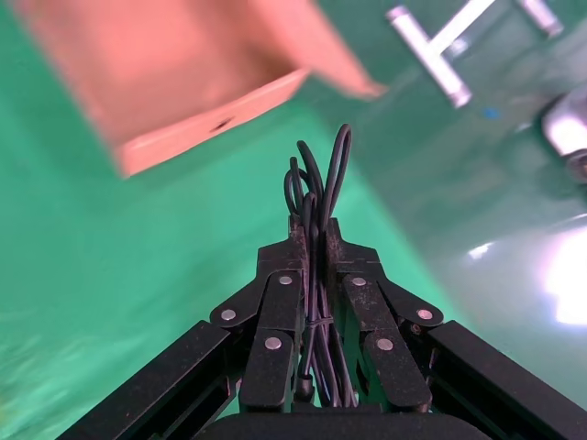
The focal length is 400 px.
The distance between the lens and the surface at (503, 115) is 62.3 cm.
The distance between the lens and the surface at (125, 159) is 30.0 cm.
The distance between the lens and the surface at (558, 294) is 52.5 cm.
The distance between the lens and the surface at (238, 280) is 33.6 cm.
The distance between the lens and the surface at (205, 252) is 33.3 cm.
